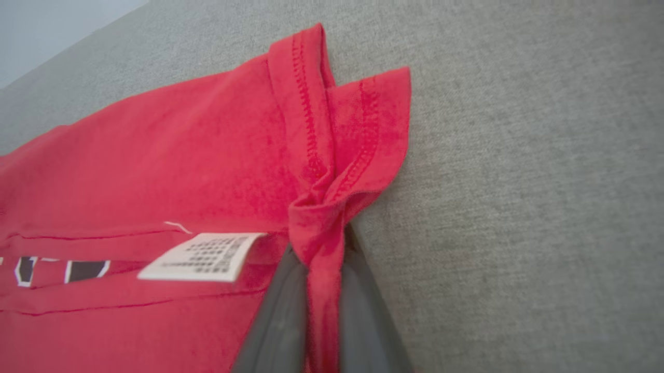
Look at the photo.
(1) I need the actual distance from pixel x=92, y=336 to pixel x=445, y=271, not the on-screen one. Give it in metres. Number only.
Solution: 0.153
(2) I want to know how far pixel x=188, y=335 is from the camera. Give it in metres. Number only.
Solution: 0.097
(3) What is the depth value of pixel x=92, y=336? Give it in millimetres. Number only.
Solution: 110
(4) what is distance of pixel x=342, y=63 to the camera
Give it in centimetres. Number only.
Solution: 12.8
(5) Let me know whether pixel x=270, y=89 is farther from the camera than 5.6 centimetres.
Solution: Yes.
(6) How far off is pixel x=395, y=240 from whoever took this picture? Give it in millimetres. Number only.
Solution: 94
